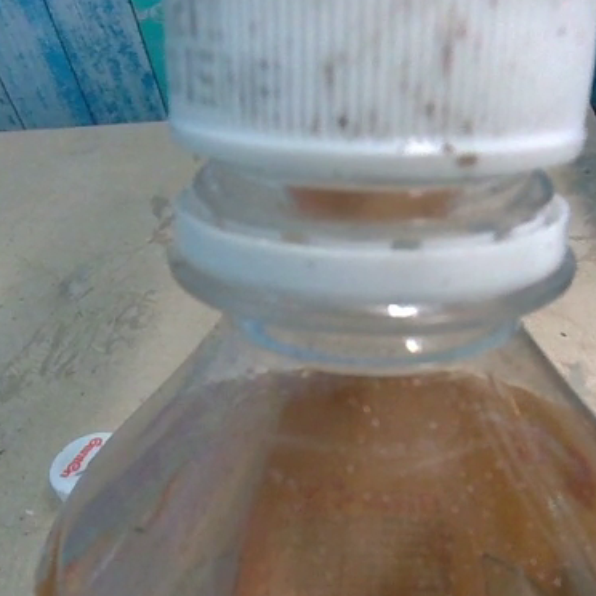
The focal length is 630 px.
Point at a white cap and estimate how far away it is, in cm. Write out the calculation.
Location: (63, 465)
Edge pixels: (53, 489), (91, 434)
Size in pixels = sqrt((91 - 53)**2 + (489 - 434)**2) = 67 px
Real size ~ 2.6 cm
Depth = focal length * real size / size in pixels = 630 * 2.6 / 67 = 24.4 cm
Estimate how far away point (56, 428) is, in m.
0.281
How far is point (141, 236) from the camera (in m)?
0.405
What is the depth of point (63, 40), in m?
0.581
